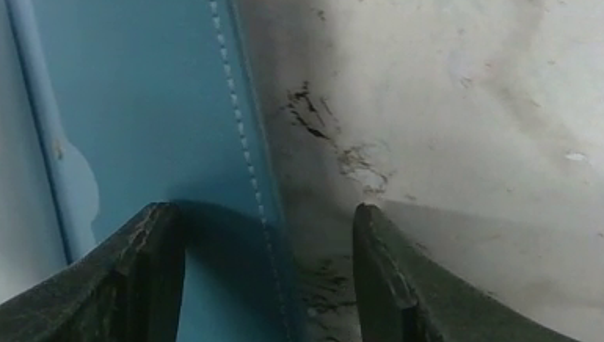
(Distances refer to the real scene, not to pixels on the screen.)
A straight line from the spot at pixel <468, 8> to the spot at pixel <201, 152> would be 6.1 centimeters long.
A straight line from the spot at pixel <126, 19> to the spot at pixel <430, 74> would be 6.3 centimeters long.
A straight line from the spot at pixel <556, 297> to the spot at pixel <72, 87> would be 11.4 centimeters long.
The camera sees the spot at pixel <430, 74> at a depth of 13.7 centimeters.
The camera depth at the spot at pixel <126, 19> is 13.8 centimeters.
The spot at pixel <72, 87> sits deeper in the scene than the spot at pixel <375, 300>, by 2.9 centimeters.
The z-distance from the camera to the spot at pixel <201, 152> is 14.2 centimeters.
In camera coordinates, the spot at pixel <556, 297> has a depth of 14.3 centimeters.
